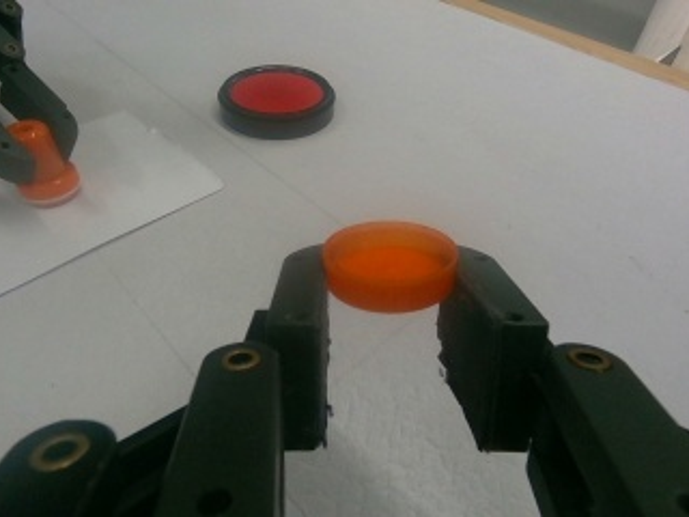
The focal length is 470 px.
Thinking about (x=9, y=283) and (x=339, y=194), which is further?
(x=339, y=194)

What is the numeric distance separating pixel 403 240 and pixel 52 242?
6.43 inches

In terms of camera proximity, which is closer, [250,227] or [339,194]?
[250,227]

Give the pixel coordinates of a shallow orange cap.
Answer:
(388,263)

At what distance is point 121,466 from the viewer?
0.060 m

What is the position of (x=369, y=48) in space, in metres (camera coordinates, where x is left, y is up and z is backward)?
(-0.019, 0.162, -0.360)

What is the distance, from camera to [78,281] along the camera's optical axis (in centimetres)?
18.4

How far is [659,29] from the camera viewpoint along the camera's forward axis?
1417 millimetres

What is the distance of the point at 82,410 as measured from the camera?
5.85 inches

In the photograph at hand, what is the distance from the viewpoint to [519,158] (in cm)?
26.3

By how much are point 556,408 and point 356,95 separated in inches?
10.69

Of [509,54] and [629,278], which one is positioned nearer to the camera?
[629,278]

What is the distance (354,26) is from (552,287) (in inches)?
11.51

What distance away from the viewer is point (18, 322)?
0.170 metres

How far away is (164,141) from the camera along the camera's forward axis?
0.256 metres

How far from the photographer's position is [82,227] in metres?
0.205

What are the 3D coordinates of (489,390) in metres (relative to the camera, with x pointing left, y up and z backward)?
(-0.023, -0.021, -0.074)

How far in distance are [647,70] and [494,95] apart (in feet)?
0.633
